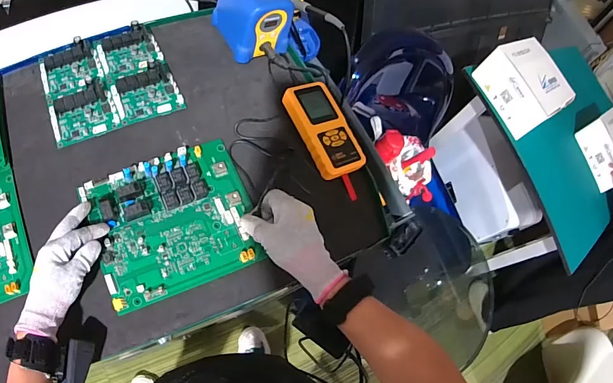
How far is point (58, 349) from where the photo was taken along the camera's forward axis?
312 millimetres

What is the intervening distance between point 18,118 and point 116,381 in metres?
0.935

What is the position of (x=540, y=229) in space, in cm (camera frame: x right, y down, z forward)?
(108.4, 13.8, 153.4)

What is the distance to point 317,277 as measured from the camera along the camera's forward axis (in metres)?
0.388

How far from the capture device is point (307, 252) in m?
0.393

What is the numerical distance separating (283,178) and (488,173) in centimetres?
89.6

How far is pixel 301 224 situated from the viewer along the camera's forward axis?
0.401 metres

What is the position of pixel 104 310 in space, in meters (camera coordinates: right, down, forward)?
(-0.228, 0.135, 0.384)

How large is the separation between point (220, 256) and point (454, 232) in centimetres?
91.2

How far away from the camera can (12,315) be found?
1.134ft

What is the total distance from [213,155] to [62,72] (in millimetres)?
273

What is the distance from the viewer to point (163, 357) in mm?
1126

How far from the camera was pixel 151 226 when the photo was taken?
441 mm

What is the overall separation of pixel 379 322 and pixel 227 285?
0.190 metres

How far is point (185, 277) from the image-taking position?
1.411 feet

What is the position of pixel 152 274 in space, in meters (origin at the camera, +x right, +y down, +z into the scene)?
(-0.177, 0.096, 0.418)

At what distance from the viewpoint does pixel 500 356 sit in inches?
56.28

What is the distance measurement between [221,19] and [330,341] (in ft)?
1.627
